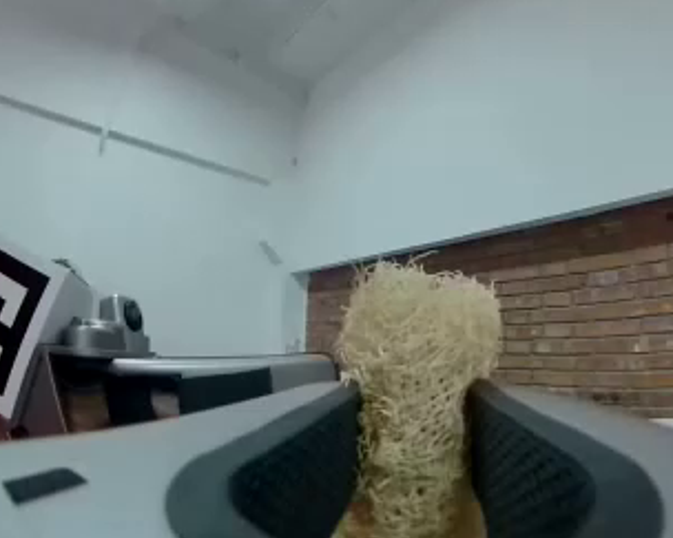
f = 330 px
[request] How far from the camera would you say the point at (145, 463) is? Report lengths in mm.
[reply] Approximately 60 millimeters.
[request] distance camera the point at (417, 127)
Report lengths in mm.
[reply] About 1684 millimeters.
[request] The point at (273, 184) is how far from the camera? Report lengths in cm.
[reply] Roughly 277.9 centimeters.
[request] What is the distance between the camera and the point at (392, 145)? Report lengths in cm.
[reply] The camera is 184.4 centimeters from the point at (392, 145).
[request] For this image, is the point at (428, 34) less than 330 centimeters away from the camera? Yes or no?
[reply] Yes
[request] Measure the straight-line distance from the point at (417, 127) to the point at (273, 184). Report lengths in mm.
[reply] The distance is about 1465 millimeters.
